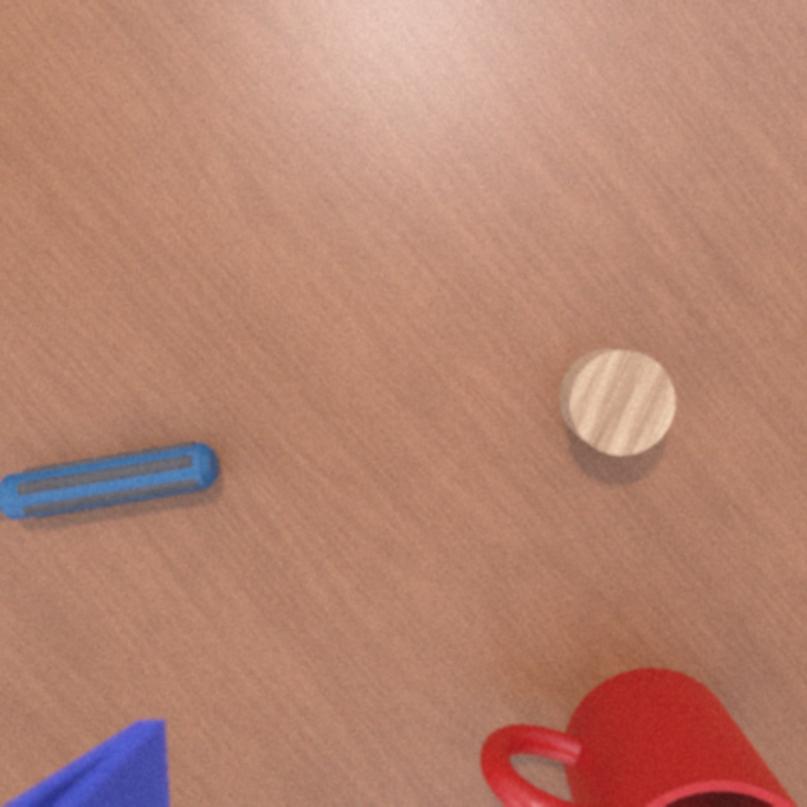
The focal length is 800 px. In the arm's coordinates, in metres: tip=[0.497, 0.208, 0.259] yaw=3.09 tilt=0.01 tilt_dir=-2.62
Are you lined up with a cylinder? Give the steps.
Cylinder: pixel (617, 400)
Where the gripper would land: (483, 471)
Offset right in the image ≈ 0.045 m
Offset up in the image ≈ 0.028 m
Image right, in the arm's axes = (cos(yaw), sin(yaw)) = (cos(3.09), sin(3.09)) = (-0.999, 0.052)
Image up, in the arm's axes = (-sin(yaw), cos(yaw)) = (-0.052, -0.999)
Move = offset right × image right + offset up × image up = 0.045 × (-0.999, 0.052) + 0.028 × (-0.052, -0.999) = (-0.046, -0.026) m
New position = tip + move = (0.497, 0.208) + (-0.046, -0.026) = (0.451, 0.182) m
Length of the move = √((-0.046)² + (-0.026)²) = 0.053 m
Lined up (within 0.02 m)? 0.053 ≥ 0.02, so no
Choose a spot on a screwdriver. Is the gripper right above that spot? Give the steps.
Screwdriver: pixel (91, 483)
Where the gripper would land: (483, 471)
Offset right in the image ≈ -0.136 m
Offset up in the image ≈ 0.002 m
Image right, in the arm's axes = (cos(yaw), sin(yaw)) = (cos(3.09), sin(3.09)) = (-0.999, 0.052)
Image up, in the arm's axes = (-sin(yaw), cos(yaw)) = (-0.052, -0.999)
Move = offset right × image right + offset up × image up = -0.136 × (-0.999, 0.052) + 0.002 × (-0.052, -0.999) = (0.136, -0.009) m
New position = tip + move = (0.497, 0.208) + (0.136, -0.009) = (0.633, 0.199) m
Length of the move = √(0.136² + (-0.009)²) = 0.136 m
Lined up (within 0.02 m)? 0.136 ≥ 0.02, so no
